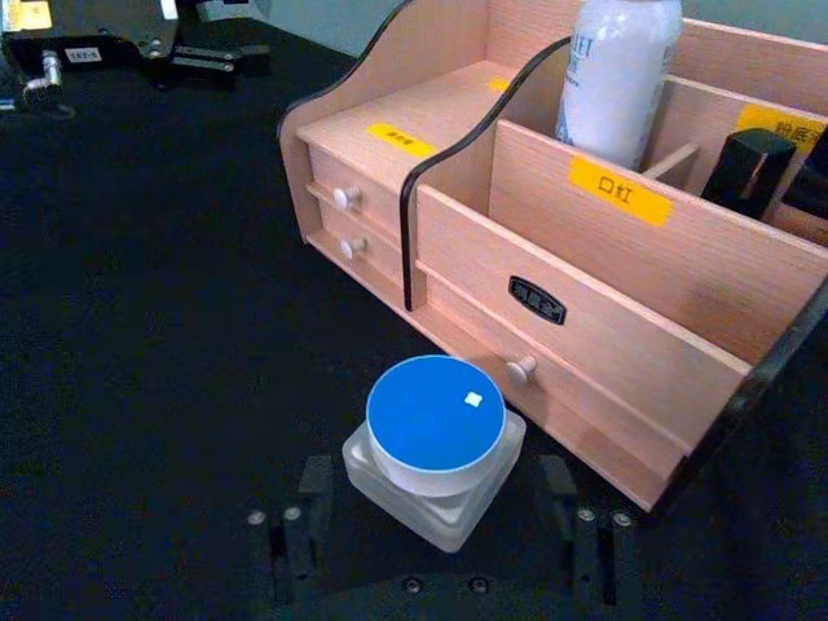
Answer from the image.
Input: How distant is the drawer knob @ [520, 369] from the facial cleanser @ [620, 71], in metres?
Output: 0.139 meters.
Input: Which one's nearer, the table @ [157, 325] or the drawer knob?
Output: The drawer knob.
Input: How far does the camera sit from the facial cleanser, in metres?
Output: 0.217 meters.
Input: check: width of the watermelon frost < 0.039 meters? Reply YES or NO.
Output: NO.
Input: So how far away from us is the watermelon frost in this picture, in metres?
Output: 0.194 meters.
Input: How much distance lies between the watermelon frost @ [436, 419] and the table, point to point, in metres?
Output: 0.208 meters.
